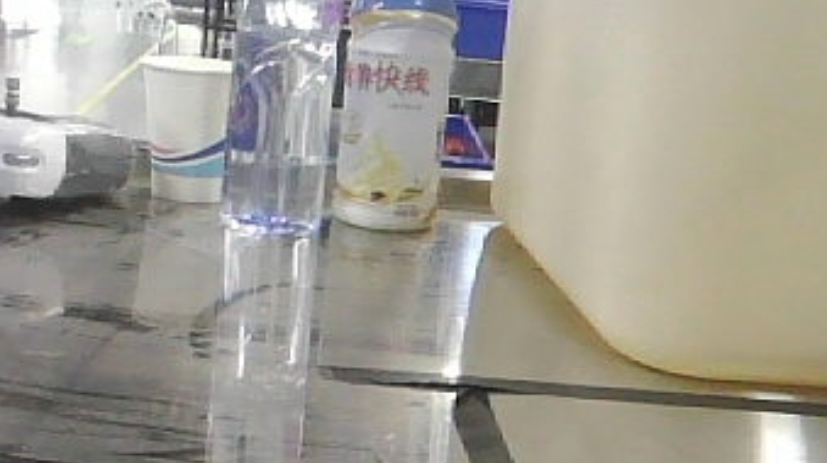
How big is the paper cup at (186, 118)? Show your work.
Real size ≈ 8.7 cm
Endpoints: (186, 54), (186, 201)
Apparent size = 201 - 54 = 147 px
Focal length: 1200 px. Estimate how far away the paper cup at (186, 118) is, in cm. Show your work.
Depth = focal length * real size / apparent size = 1200 * 8.7 / 147 = 71.0 cm
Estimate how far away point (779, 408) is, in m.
0.48
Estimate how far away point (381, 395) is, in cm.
45.0
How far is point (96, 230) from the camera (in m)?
0.64
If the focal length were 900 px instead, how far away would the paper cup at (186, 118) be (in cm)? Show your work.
Depth = focal length * real size / apparent size = 900 * 8.7 / 147 = 53.3 cm
